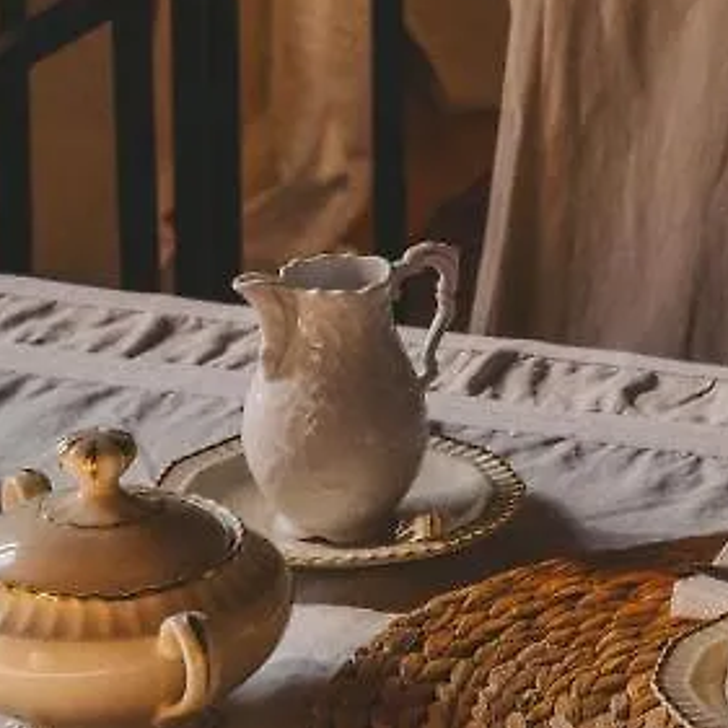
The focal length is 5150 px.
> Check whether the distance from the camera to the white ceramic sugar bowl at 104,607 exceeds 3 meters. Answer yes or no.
No.
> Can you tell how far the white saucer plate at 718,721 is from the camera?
1.98 meters.
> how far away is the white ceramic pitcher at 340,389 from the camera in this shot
2.13 meters.
